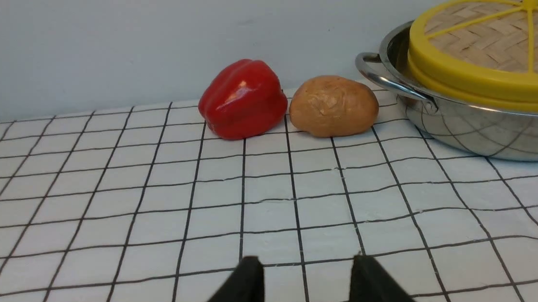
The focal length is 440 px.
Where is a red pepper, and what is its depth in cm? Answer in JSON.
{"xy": [243, 102], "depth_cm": 45.1}
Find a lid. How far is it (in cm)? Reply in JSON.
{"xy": [507, 53], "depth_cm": 39.0}
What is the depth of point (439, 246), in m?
0.334
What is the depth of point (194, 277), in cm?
32.5
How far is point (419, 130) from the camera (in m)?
0.468
